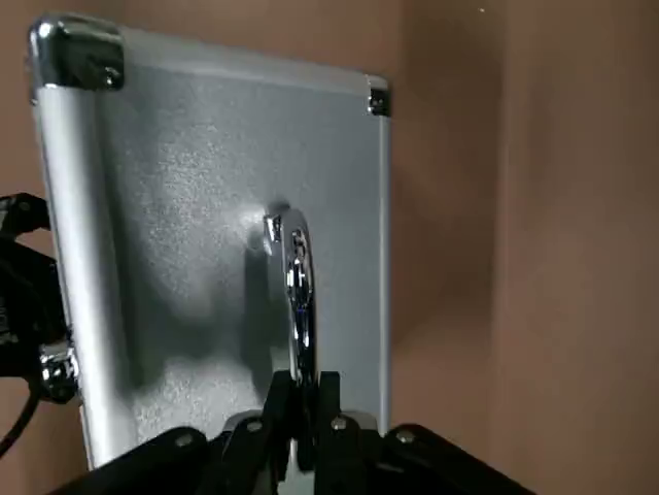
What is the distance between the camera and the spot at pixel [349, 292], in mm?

189 millimetres

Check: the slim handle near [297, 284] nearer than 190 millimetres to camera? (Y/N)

Y

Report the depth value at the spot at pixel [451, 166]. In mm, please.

348 millimetres

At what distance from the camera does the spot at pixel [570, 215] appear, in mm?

336 millimetres

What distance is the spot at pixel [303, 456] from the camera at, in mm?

135 millimetres

